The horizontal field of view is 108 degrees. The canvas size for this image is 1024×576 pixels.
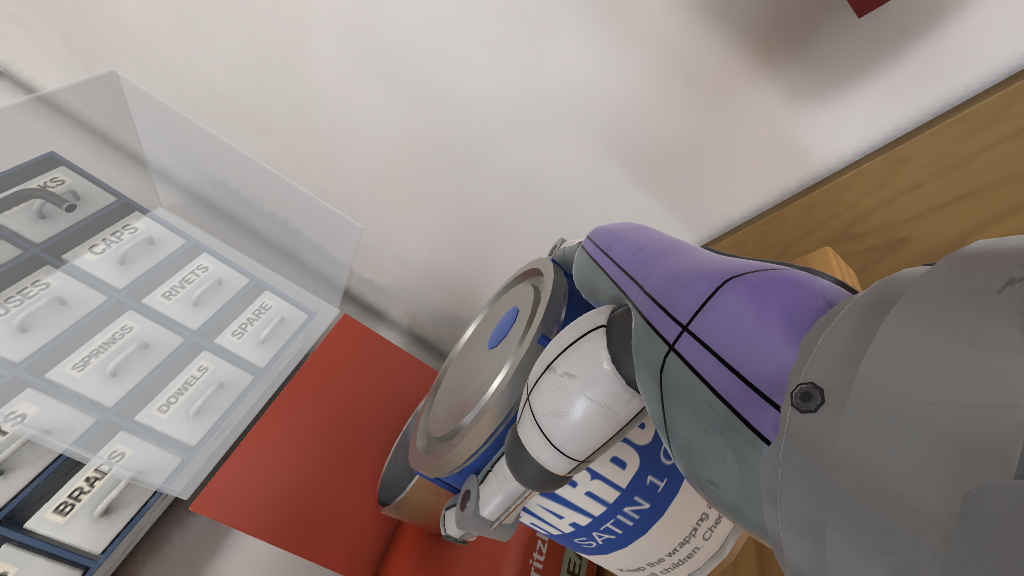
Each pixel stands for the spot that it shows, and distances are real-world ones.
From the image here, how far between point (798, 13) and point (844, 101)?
7.4 centimetres

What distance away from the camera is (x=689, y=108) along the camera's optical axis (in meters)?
0.310

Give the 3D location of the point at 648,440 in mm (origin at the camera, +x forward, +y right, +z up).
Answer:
(140, 50, -56)

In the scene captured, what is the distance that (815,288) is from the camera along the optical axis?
6.3 centimetres

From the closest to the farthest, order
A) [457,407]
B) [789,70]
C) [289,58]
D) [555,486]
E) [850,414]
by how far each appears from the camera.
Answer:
[850,414], [555,486], [457,407], [789,70], [289,58]

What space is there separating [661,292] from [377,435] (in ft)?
1.505

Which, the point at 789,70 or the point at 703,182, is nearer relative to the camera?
the point at 789,70

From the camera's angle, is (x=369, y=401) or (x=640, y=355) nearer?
(x=640, y=355)

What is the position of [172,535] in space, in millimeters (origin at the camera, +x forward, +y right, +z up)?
(458, -412, -300)

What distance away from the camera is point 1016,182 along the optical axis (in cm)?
26.8

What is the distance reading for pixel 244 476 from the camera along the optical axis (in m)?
0.373

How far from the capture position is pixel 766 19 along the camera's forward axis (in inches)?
10.15

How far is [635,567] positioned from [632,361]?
0.403ft

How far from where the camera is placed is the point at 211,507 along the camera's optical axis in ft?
1.153

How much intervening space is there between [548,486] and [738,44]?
323mm

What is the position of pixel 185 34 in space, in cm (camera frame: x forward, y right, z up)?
(41.3, -35.6, 27.7)

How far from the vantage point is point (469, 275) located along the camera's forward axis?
0.552 m

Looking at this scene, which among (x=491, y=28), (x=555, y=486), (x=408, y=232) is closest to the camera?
(x=555, y=486)

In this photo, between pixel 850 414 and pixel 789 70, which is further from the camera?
pixel 789 70

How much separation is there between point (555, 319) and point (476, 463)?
57 mm

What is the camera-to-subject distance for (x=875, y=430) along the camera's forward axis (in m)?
0.037

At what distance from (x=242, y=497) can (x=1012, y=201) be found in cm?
68.7

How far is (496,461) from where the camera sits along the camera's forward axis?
11.8cm
